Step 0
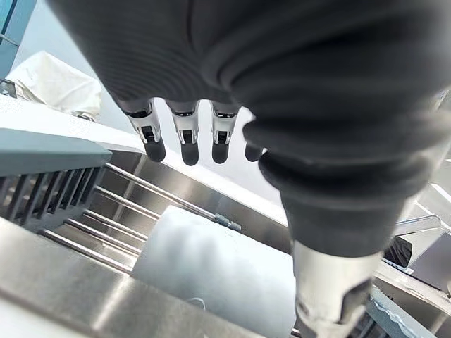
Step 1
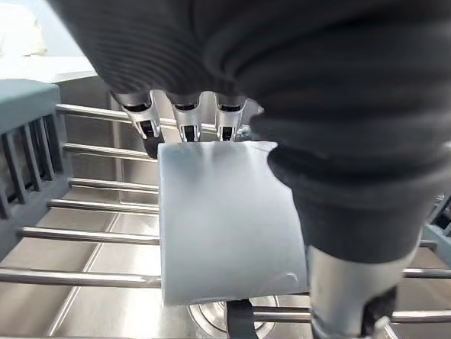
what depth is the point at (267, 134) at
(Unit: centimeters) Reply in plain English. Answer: 6.4 centimetres.
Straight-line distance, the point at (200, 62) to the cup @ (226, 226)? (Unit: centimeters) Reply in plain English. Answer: My estimate is 7.2 centimetres.
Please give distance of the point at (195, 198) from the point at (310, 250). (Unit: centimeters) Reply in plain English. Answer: approx 6.1 centimetres
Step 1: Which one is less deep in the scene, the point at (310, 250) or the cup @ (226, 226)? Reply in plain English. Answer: The point at (310, 250) is closest.
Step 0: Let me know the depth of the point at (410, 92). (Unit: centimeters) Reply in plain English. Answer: The depth is 4.6 centimetres.
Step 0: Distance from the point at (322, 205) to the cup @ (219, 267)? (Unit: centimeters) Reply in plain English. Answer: Just about 12.1 centimetres.
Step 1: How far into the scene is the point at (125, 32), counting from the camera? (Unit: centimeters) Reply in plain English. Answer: Around 6.5 centimetres.
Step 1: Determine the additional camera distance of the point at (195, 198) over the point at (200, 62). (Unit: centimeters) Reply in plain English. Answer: by 4.2 centimetres
